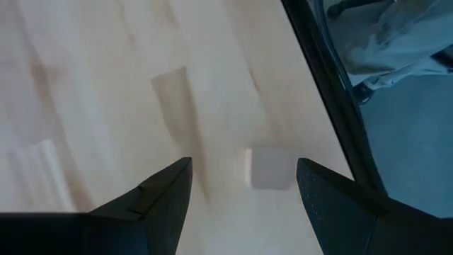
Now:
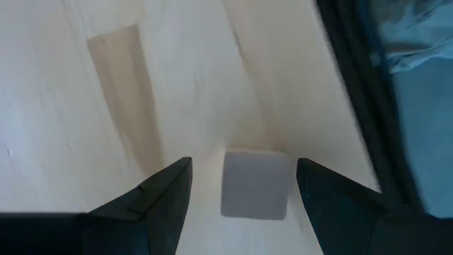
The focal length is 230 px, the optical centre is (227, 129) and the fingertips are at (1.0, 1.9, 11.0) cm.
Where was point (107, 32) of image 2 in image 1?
[165, 74]
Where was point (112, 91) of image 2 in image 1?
[169, 113]
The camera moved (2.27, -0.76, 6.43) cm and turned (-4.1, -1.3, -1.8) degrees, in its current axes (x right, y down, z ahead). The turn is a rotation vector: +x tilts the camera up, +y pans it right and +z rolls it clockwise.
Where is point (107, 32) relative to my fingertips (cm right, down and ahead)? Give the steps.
In image 1: (165, 74)
Lens distortion: small
Without the rotation = (165, 74) rotated by (4.1, 1.3, 1.8) degrees = (171, 55)
Parallax in x = 171 - 107 = 64 px
Pixels from centre = 171 - 227 = -56 px
Depth = (focal length * move right - pixels from centre * move ahead) / parallax = (230 * 2.27 - (-56) * 6.43) / 64 = (522.1 - (-360.08)) / 64 = 882.18 / 64 = 13.8 cm
Right of the camera = (x - centre x) * depth / focal length = (107 - 227) * 13.8 / 230 = -7.2 cm
Down from the camera = (y - centre y) * depth / focal length = (32 - 129) * 13.8 / 230 = -5.8 cm
Offset = (right, down, depth) - fingertips = (-7.2, -5.8, 13.8) - (1.0, 1.9, 11.0) = (-8.2, -7.7, 2.8) cm
Between the fingers? no
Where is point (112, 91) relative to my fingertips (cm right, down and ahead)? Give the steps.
In image 1: (169, 113)
Lens distortion: small
Without the rotation = (169, 113) rotated by (4.1, 1.3, 1.8) degrees = (175, 95)
Parallax in x = 175 - 112 = 63 px
Pixels from centre = 175 - 227 = -52 px
Depth = (focal length * move right - pixels from centre * move ahead) / parallax = (230 * 2.27 - (-52) * 6.43) / 63 = (522.1 - (-334.36)) / 63 = 856.46 / 63 = 13.6 cm
Right of the camera = (x - centre x) * depth / focal length = (112 - 227) * 13.6 / 230 = -6.8 cm
Down from the camera = (y - centre y) * depth / focal length = (91 - 129) * 13.6 / 230 = -2.2 cm
Offset = (right, down, depth) - fingertips = (-6.8, -2.2, 13.6) - (1.0, 1.9, 11.0) = (-7.8, -4.1, 2.6) cm
Between the fingers? no
